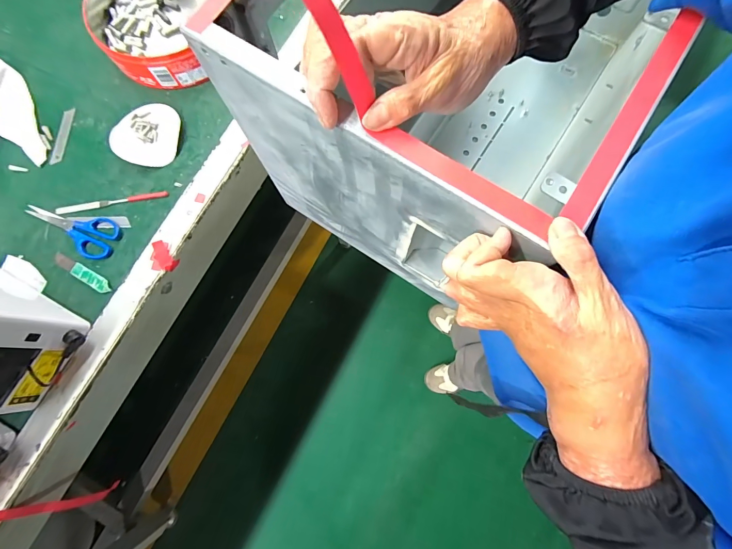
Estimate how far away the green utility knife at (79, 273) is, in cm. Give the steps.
Opposite edges: (55, 257), (111, 291)
Real size across the line of sight ≈ 9.8 cm
Apparent size = √((111 − 55)² + (291 − 257)²) = 66 px
Focal length ≈ 350 px
Distance = focal length × real size / apparent size = 350 × 9.8 / 66 = 52.0 cm
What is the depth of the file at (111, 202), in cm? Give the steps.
Opposite edges: (54, 212), (168, 193)
Real size across the line of sight ≈ 17.9 cm
Apparent size = √((168 − 54)² + (212 − 193)²) = 116 px
Distance = focal length × real size / apparent size = 350 × 17.9 / 116 = 54.0 cm
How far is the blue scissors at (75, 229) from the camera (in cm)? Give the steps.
Opposite edges: (26, 213), (121, 228)
Real size across the line of sight ≈ 14.7 cm
Apparent size = √((121 − 26)² + (228 − 213)²) = 96 px
Distance = focal length × real size / apparent size = 350 × 14.7 / 96 = 53.6 cm
